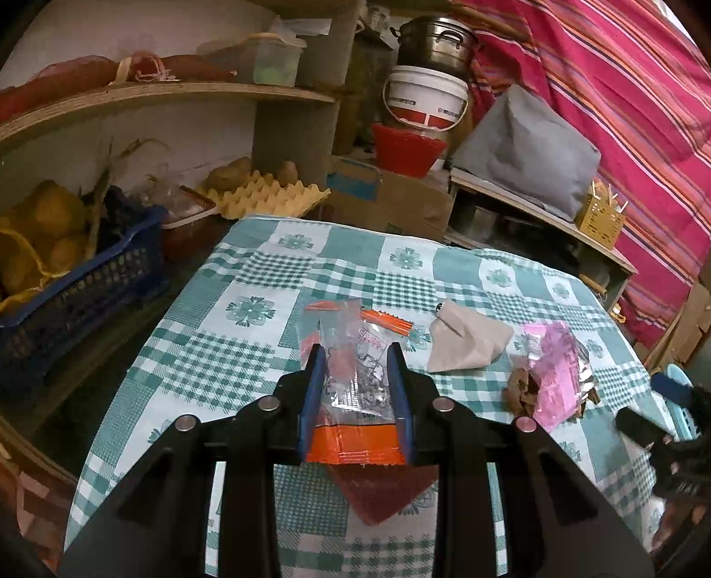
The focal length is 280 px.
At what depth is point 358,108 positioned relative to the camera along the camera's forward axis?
2.663 feet

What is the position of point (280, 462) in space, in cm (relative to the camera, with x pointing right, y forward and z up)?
(-2.0, 6.3, -4.7)

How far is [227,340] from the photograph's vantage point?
0.226 m

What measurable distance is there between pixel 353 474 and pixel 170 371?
0.162m

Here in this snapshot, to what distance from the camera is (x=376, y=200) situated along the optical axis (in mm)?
730

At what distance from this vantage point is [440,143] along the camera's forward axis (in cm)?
70.0

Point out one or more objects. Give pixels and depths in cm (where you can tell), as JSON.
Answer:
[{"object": "clear-and-orange wrapper", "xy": [355, 385]}, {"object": "beige folded paper", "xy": [463, 344], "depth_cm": 24.6}, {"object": "tabletop", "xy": [247, 358], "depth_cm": 21.7}]

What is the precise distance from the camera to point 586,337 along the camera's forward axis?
32.0 cm

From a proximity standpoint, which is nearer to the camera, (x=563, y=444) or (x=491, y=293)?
(x=563, y=444)

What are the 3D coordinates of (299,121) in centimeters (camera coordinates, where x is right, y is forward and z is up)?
(-15.4, 66.0, 46.4)

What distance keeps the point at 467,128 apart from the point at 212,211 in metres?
0.944

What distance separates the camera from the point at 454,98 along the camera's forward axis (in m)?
0.753

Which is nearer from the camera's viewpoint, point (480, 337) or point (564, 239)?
point (480, 337)

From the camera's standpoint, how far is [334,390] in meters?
0.109

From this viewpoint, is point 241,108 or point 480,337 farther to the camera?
point 241,108

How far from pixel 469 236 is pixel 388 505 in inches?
35.45

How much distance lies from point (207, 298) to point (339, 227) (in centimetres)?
22.7

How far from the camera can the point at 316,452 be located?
91 mm
